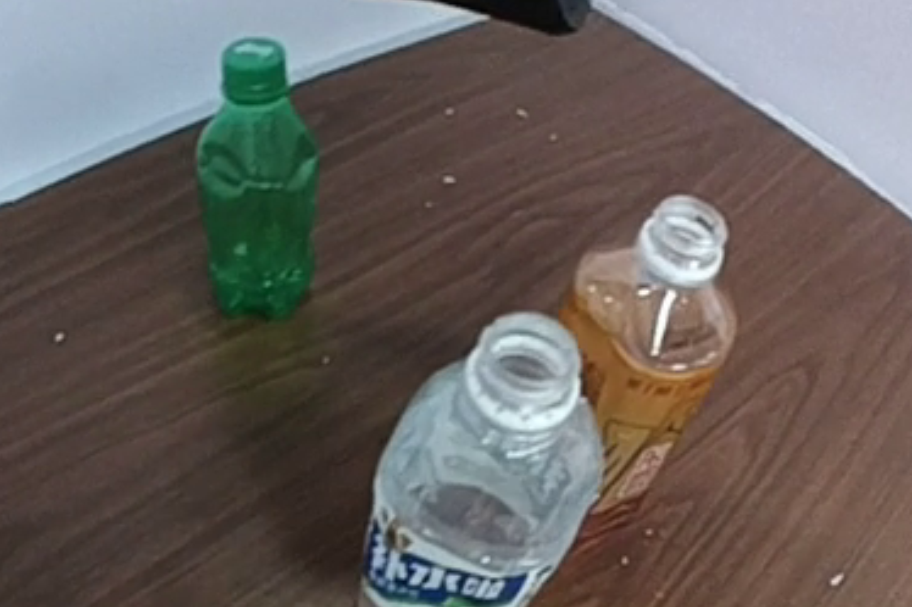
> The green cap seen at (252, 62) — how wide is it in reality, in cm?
Roughly 2.8 centimeters.
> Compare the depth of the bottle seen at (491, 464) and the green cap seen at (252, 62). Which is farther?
The green cap.
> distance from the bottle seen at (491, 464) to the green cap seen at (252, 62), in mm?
roughly 225 millimeters
